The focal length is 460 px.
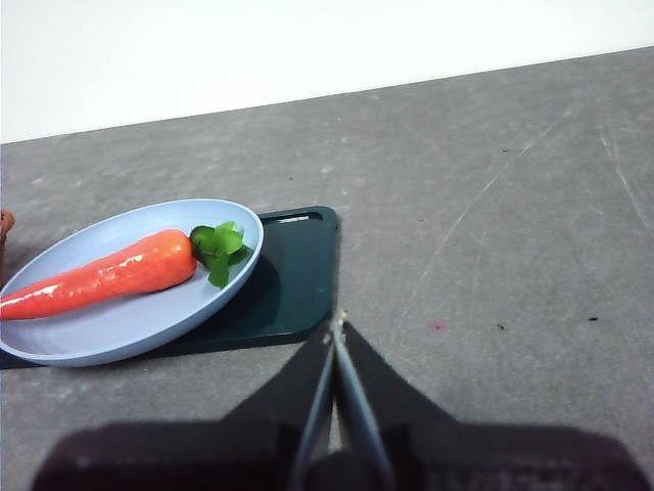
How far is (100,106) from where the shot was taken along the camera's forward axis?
2.550ft

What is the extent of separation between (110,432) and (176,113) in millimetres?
795

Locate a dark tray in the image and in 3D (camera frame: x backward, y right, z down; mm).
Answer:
(291, 281), at (-346, -33, 28)

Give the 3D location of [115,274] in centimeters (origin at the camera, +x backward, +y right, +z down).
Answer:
(-32.9, -15.6, 2.2)

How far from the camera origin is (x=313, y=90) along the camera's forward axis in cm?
73.8

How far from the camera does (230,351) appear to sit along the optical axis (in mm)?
302

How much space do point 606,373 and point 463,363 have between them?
7.2 centimetres

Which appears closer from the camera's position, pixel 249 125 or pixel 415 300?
pixel 415 300

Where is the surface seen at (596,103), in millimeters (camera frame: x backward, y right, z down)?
(-532, 300, -162)

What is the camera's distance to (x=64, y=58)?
28.93 inches

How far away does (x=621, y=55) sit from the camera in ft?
2.167

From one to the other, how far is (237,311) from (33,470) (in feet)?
0.472

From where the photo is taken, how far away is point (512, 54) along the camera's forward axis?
0.687 m

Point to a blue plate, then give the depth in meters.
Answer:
(124, 327), 0.326 meters

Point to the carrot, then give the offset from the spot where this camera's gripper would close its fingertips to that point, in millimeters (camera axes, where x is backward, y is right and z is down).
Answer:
(97,277), offset (-204, -169, -6)

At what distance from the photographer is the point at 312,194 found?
466 millimetres

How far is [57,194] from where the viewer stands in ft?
1.902

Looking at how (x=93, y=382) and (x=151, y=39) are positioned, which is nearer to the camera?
(x=93, y=382)

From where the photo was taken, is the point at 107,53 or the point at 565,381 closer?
the point at 565,381

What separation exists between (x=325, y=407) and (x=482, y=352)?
0.188m
